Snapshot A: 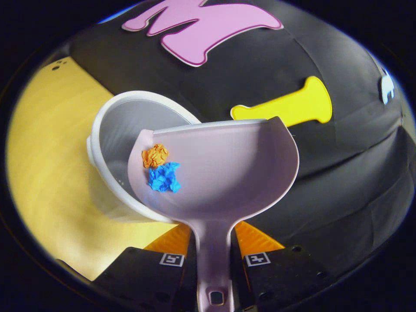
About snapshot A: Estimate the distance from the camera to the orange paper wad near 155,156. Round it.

0.17 meters

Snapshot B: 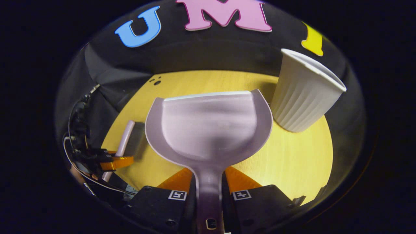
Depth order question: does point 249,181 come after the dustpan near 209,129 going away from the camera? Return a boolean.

false

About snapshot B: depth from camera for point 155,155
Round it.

0.22 meters

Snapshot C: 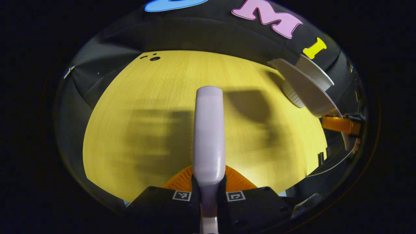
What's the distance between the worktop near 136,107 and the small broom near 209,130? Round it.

0.24 meters

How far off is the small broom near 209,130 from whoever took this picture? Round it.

0.12 meters

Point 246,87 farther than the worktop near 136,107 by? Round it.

0.09 meters

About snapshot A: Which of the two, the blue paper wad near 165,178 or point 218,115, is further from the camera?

point 218,115

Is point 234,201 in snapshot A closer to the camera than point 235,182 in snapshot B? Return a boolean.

false

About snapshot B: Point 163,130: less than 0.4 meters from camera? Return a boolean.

true

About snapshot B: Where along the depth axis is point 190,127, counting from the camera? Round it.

0.18 meters

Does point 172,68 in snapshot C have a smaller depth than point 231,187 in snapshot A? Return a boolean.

false

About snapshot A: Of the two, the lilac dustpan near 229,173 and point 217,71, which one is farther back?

point 217,71

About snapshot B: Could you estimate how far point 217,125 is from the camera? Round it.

0.18 meters

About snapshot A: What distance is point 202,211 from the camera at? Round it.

0.14 meters

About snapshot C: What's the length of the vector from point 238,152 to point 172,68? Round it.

0.39 meters

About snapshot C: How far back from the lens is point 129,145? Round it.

0.19 meters

